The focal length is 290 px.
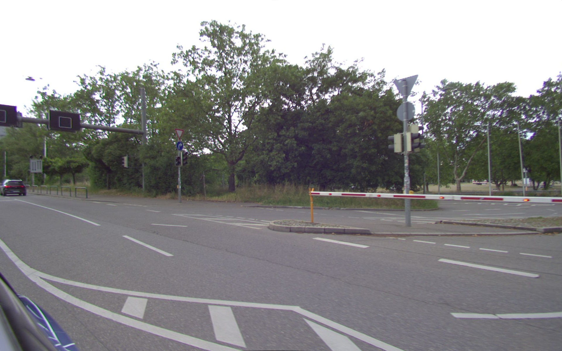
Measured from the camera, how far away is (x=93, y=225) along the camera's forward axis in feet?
33.5

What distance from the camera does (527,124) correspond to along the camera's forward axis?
3314cm

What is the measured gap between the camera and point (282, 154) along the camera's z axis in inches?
888

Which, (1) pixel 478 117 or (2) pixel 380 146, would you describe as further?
(1) pixel 478 117

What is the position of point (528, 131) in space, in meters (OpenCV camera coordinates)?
(28.62, -4.79, 33.23)

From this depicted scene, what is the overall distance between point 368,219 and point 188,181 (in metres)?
14.2

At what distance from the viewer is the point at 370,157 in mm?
18707

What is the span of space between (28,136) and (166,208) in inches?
2226

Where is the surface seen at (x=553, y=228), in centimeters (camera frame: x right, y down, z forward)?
(801, 151, 845)

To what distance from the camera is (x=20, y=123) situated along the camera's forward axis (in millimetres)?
19170

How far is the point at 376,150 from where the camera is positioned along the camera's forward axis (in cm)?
1731

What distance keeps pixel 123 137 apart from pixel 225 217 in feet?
60.8

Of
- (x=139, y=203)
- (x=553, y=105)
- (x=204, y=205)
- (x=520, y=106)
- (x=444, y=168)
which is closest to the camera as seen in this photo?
(x=204, y=205)

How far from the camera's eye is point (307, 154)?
21.0 m

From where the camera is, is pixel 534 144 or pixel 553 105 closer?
pixel 553 105

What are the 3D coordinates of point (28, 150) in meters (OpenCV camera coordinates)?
(-47.61, -4.48, 56.07)

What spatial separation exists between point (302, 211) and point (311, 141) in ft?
23.8

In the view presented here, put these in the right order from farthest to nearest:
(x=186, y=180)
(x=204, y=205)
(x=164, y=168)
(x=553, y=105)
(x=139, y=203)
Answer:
(x=553, y=105) > (x=164, y=168) > (x=186, y=180) > (x=139, y=203) > (x=204, y=205)

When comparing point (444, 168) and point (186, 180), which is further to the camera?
point (444, 168)

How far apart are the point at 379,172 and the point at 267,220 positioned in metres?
11.1

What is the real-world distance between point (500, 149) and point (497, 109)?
15.2 feet

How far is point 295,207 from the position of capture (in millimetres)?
16173

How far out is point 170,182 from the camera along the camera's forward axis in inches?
894
